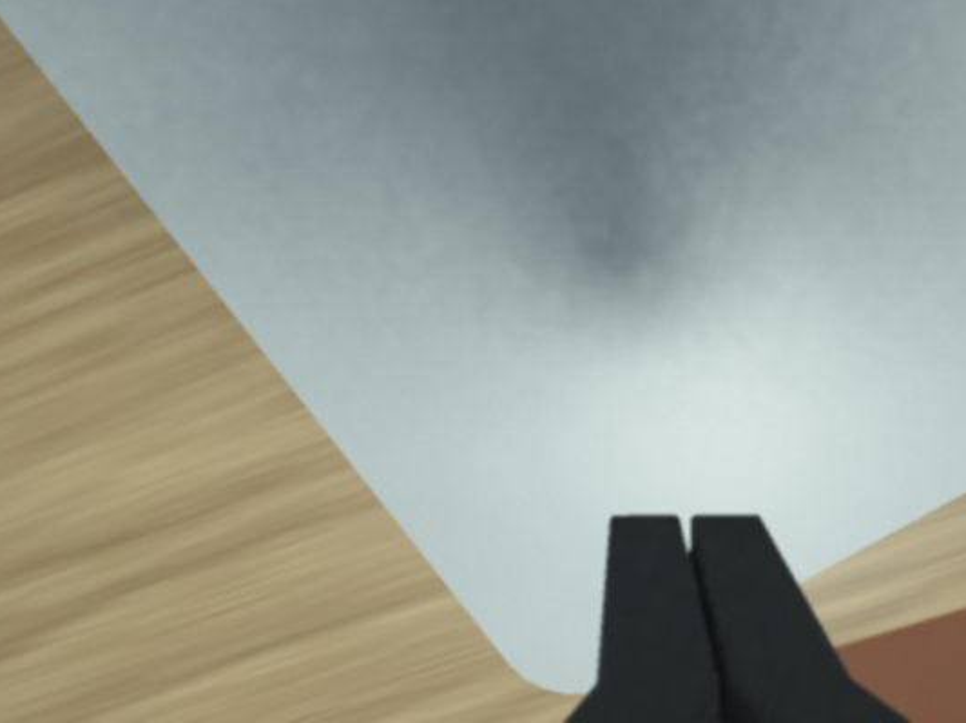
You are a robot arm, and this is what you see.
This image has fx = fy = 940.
> Along the direction of approach, how far does the spot at pixel 367,96 lie ahead of the tips?
The along-axis distance from the fingertips to the spot at pixel 367,96 works out to 42 millimeters.
> Say whether the arm needs to shift left or right to align with the spot at pixel 887,189.
With the gripper as reference, the spot at pixel 887,189 sits to the right.
> How far forward until the jaws are level with the spot at pixel 821,229?
The axial distance from the jaws to the spot at pixel 821,229 is 40 millimeters.
> Given the gripper's current pointing direction, how far ahead of the fingertips is the spot at pixel 887,189?
Projected onto the approach axis, the distance from the fingertips to the spot at pixel 887,189 comes to 40 millimeters.
